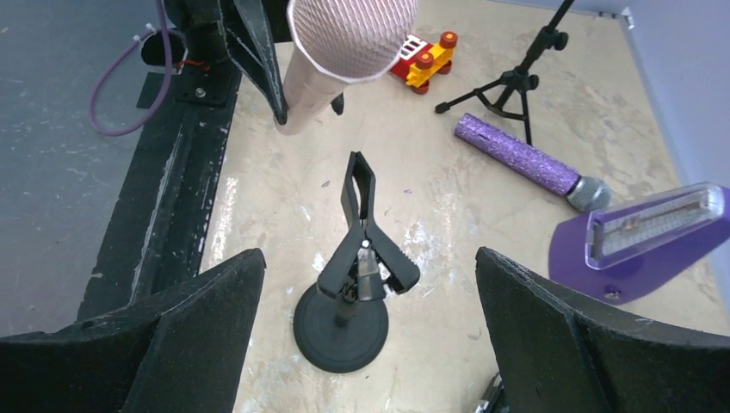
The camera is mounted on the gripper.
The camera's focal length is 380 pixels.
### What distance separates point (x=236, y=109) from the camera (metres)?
roughly 0.540 metres

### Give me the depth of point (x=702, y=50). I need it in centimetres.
roughly 61.2 centimetres

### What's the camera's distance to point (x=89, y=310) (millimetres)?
roughly 400 millimetres

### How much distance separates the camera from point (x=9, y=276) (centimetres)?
roughly 40.4 centimetres

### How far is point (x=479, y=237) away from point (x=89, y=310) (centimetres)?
roughly 47.0 centimetres

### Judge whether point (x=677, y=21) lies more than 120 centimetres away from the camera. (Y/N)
N

